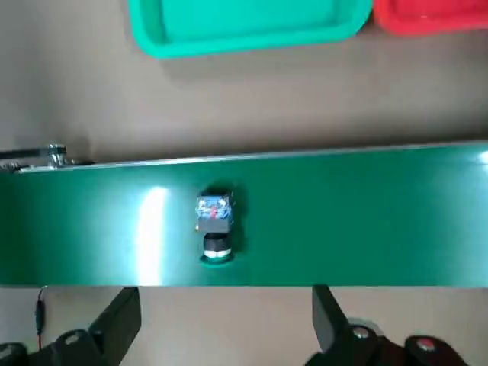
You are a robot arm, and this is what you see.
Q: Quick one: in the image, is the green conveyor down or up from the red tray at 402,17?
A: down
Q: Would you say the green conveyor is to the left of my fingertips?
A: nope
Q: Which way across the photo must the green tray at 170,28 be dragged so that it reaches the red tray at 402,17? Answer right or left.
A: right
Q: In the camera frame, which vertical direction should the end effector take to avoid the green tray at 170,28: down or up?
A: down
